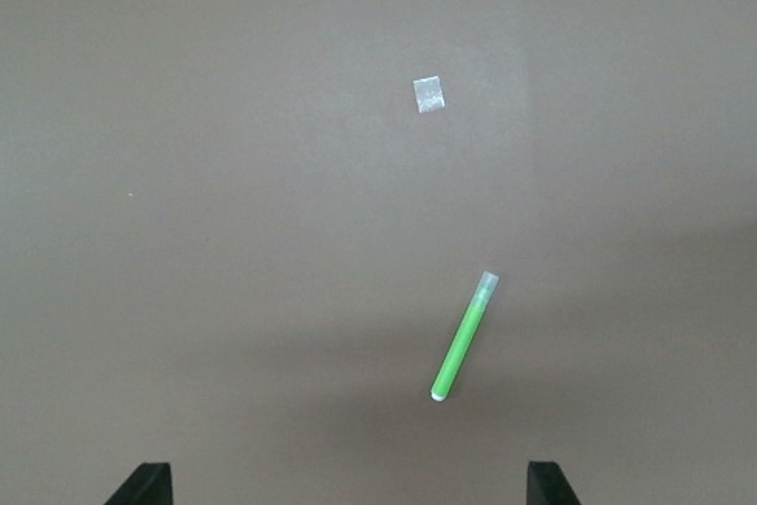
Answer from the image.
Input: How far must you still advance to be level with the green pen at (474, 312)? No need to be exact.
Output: 40 cm
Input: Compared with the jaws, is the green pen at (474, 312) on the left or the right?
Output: right
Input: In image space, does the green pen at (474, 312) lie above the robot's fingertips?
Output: yes
